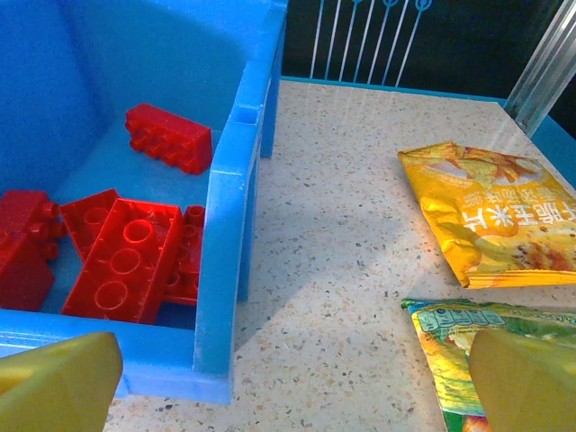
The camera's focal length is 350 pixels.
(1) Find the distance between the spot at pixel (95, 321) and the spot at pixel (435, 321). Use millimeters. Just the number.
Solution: 156
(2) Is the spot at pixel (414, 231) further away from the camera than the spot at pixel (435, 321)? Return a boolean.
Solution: true
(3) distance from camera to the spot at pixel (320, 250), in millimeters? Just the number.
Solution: 230
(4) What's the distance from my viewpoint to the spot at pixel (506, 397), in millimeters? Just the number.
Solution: 80
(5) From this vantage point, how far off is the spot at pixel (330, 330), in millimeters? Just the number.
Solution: 190
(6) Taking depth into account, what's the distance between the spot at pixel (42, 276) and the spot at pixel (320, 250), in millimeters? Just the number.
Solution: 156
